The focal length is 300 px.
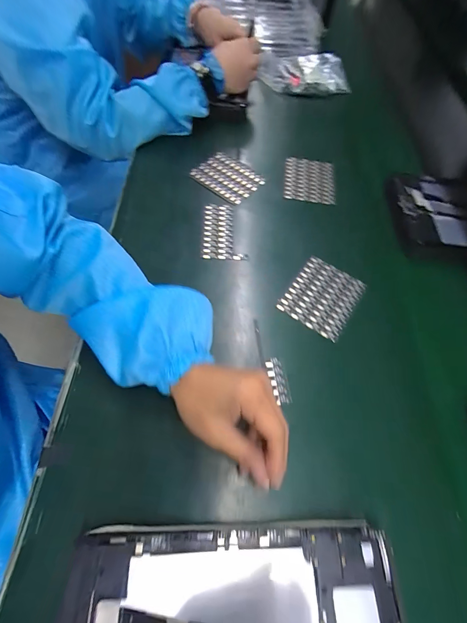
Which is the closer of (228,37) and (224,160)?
(224,160)

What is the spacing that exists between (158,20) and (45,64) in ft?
1.179

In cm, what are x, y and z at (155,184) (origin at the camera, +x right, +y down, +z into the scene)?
(-12.0, -19.4, 45.3)

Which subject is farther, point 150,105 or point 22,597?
point 150,105

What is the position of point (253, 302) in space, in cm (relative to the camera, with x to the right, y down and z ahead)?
(2.4, -1.1, 36.1)

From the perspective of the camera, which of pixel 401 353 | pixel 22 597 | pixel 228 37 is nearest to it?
pixel 22 597

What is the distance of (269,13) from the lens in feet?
2.289

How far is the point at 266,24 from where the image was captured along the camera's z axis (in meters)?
0.729

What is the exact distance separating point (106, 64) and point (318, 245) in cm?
44.5

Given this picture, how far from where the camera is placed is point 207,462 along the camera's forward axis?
28.0cm

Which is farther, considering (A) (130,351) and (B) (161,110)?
(B) (161,110)

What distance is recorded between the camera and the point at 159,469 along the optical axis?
27.9cm

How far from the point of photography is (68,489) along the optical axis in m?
0.287

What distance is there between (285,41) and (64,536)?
948 mm

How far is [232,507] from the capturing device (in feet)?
0.890

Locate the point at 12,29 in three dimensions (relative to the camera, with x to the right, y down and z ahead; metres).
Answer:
(-0.278, -0.354, 0.372)

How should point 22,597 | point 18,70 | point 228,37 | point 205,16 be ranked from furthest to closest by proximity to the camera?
point 205,16
point 228,37
point 18,70
point 22,597

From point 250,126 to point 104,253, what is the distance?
0.415m

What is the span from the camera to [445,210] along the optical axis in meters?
0.442

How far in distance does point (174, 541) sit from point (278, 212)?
40.0 cm

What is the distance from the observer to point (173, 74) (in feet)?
1.526

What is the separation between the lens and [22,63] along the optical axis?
0.401m

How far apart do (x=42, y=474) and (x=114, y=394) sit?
8.8 centimetres
